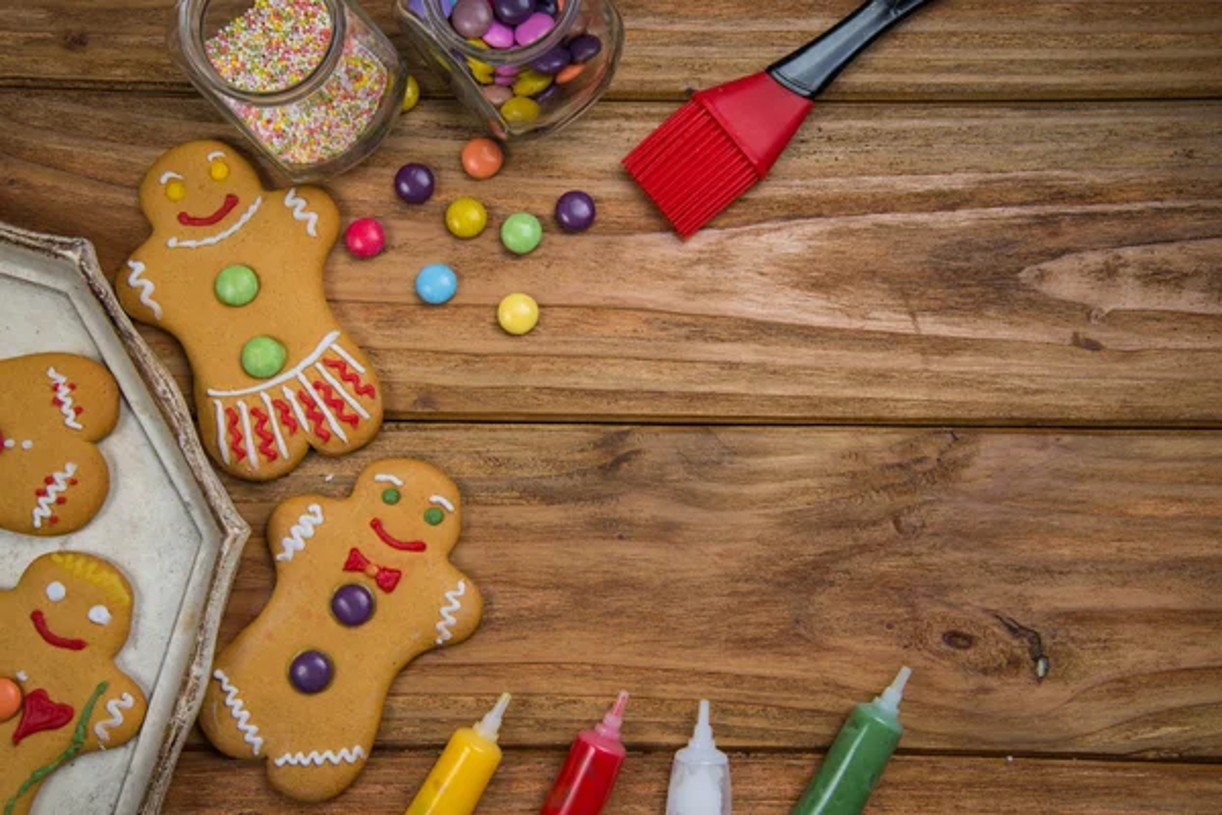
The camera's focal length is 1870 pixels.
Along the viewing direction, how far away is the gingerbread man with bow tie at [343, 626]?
0.66 m
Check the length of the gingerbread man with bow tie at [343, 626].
0.12 m
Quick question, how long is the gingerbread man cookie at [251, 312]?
0.12 m
